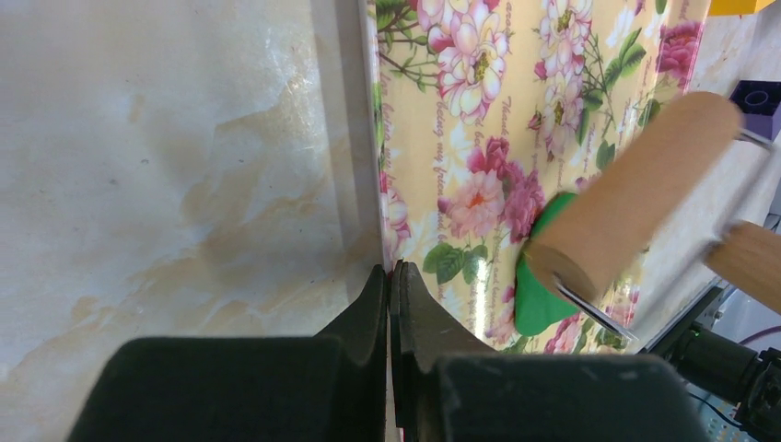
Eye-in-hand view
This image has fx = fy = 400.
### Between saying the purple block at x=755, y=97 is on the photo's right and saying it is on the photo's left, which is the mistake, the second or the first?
The second

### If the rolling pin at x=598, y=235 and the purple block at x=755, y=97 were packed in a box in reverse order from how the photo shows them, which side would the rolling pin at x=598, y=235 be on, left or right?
Right

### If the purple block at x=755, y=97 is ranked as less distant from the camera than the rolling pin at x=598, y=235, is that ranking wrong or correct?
Wrong

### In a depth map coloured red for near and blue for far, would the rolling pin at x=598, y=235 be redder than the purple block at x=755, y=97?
Yes

